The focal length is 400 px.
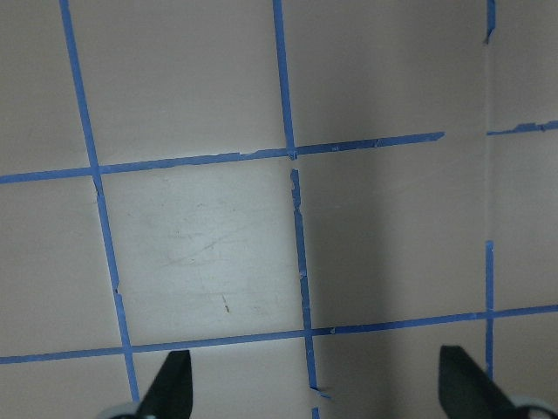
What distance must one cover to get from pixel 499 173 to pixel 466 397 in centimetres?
44.3

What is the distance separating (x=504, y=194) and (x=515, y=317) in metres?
0.17

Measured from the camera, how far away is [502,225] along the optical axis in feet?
1.68

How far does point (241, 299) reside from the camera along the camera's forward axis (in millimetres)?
526

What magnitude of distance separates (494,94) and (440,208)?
148 mm

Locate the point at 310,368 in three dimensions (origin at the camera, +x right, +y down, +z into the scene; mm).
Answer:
(40, 213, 546)

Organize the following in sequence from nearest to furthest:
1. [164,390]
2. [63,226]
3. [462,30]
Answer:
[164,390] → [462,30] → [63,226]

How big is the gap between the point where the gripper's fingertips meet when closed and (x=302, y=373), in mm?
420

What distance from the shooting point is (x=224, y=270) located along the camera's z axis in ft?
1.70

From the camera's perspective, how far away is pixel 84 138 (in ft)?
1.59

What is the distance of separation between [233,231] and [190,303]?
0.11 metres

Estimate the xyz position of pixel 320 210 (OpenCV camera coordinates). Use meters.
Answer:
(0.049, 0.000, 0.505)

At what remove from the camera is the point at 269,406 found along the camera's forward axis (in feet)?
1.83

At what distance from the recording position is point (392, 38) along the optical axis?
1.532 feet

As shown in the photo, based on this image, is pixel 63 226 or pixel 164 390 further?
pixel 63 226

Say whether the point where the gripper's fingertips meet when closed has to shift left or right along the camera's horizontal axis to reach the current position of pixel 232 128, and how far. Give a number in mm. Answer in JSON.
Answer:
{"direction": "left", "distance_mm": 71}

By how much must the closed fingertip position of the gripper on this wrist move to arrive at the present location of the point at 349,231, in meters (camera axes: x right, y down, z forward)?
(0.073, -0.031, 0.350)

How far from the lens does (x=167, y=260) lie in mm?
515

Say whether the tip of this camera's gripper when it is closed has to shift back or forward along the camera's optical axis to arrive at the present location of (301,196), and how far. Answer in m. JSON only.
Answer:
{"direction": "forward", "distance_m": 0.341}

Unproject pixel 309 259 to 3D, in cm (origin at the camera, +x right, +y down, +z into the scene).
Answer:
(3.6, 6.2, 51.7)

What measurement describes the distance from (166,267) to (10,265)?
0.20 m

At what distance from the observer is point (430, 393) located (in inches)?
21.92

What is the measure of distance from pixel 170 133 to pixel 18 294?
0.29 meters

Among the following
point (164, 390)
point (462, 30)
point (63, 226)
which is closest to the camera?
point (164, 390)

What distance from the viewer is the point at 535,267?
523mm

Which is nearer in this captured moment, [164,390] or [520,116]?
[164,390]

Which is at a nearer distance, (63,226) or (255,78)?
(255,78)
